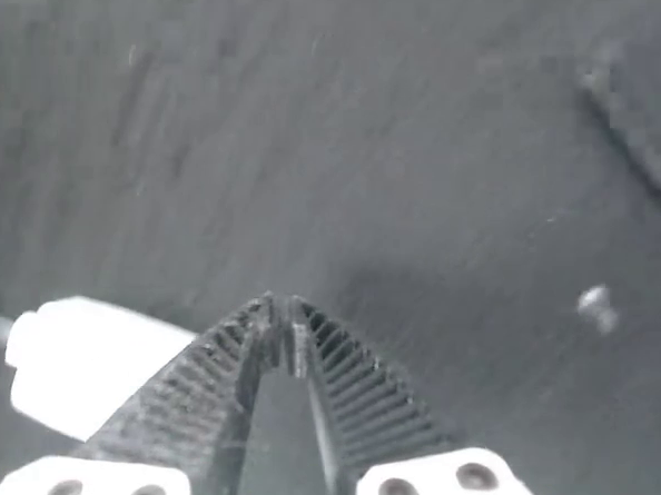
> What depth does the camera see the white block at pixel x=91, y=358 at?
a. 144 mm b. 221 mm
a
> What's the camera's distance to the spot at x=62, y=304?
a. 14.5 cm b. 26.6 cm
a
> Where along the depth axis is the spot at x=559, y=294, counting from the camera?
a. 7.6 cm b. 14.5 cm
b
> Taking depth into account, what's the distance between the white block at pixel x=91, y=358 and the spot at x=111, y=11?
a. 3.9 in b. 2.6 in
a
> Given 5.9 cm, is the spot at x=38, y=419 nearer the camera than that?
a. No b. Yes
a
